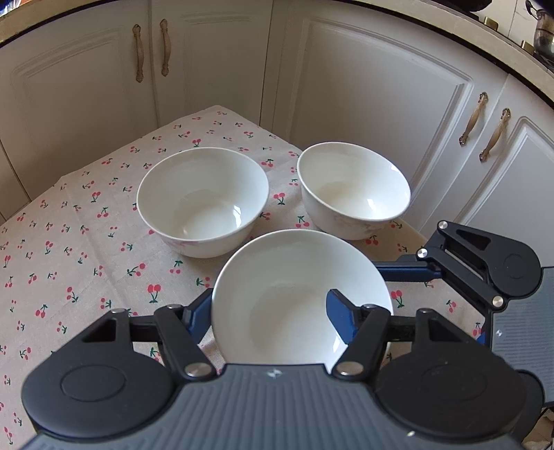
Range to the point at [68, 229]?
[a] 24.5 in
[b] 14.4 in
[c] 5.0 in
[d] 8.5 in
Answer:
d
Find the depth of the point at [301, 438].
[a] 0.7 in
[b] 0.4 in
[c] 2.8 in
[d] 1.4 in
Answer:
d
Which sits further from the lens, the point at [379, 175] or the point at [134, 283]?
[a] the point at [379, 175]
[b] the point at [134, 283]
Answer:
a
At what distance from the camera does the point at [158, 135] appear?
[a] 12.8 in
[b] 7.6 in
Answer:
a
